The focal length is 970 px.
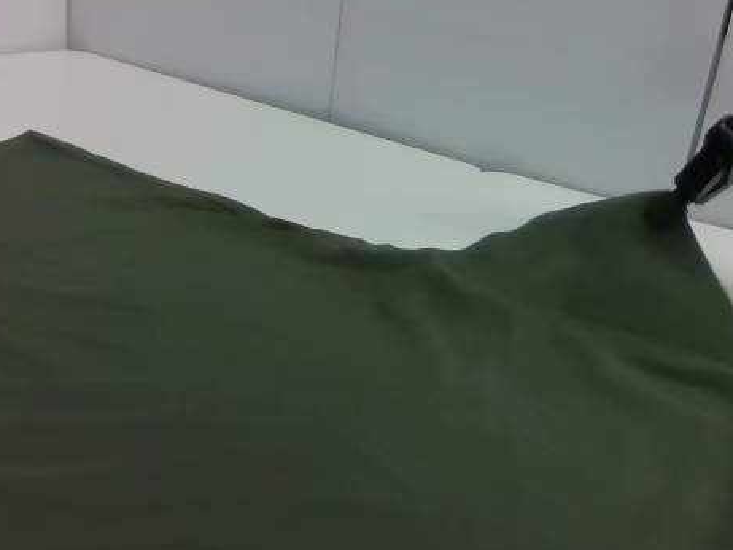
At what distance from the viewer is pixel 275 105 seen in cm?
102.5

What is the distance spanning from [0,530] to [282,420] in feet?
0.438

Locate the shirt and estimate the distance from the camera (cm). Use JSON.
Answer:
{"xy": [334, 409], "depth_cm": 45.5}

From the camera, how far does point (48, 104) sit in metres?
0.905

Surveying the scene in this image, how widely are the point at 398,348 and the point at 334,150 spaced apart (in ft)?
1.354

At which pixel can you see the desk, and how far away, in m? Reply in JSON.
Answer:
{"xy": [334, 169], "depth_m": 0.839}

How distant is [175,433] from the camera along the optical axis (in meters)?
0.418

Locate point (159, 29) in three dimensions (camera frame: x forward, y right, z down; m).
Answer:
(1.071, -0.228, -0.272)

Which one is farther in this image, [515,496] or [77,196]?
[77,196]

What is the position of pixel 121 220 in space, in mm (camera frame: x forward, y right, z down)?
(647, -164, -37)

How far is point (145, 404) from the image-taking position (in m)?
0.436

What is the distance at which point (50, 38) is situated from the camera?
3.643ft

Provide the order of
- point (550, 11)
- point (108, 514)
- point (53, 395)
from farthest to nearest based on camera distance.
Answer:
point (550, 11), point (53, 395), point (108, 514)

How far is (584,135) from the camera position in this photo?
0.865 metres

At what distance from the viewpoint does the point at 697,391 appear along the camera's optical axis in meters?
0.516

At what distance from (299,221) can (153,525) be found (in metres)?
0.363

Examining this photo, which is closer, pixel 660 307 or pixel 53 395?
pixel 53 395

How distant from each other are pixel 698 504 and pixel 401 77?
0.605 metres

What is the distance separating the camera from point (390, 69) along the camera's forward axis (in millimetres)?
942
